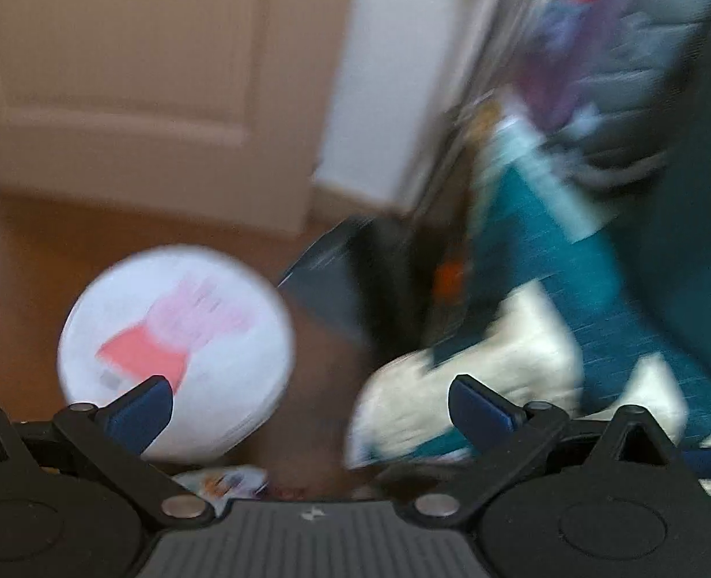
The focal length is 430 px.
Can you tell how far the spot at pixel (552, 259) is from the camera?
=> I'd estimate 359 millimeters.
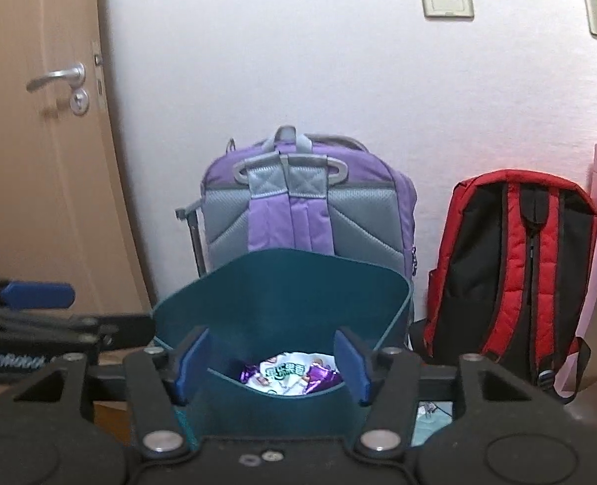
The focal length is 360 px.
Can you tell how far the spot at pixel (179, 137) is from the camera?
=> I'd estimate 736 millimeters.
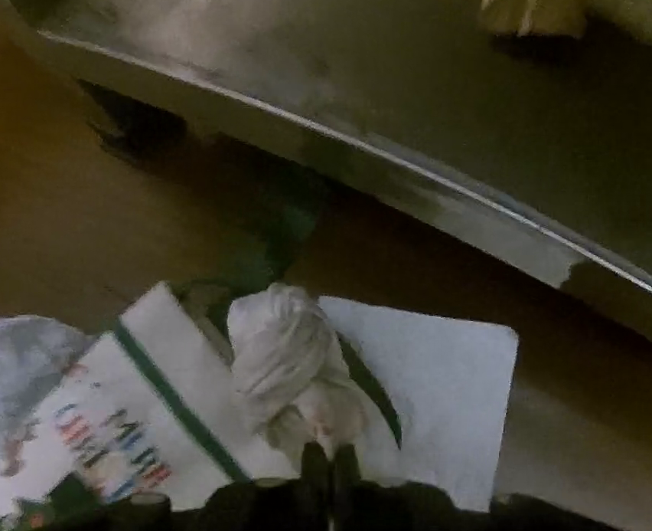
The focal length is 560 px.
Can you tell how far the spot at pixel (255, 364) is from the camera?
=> I'd estimate 150 millimeters.
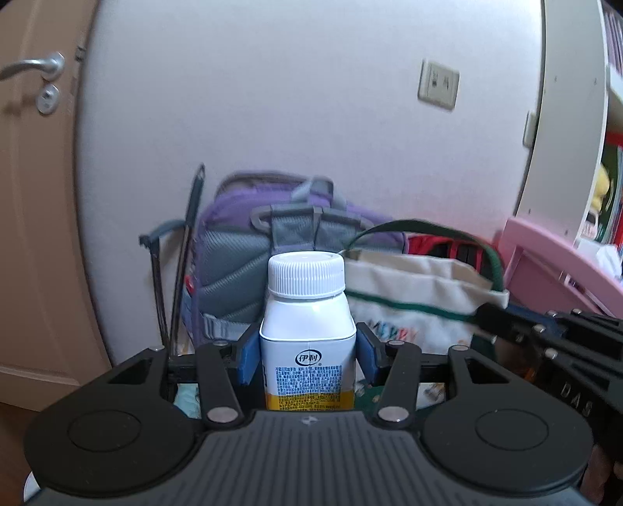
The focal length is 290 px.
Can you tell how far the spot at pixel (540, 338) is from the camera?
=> I'd estimate 111 millimeters.
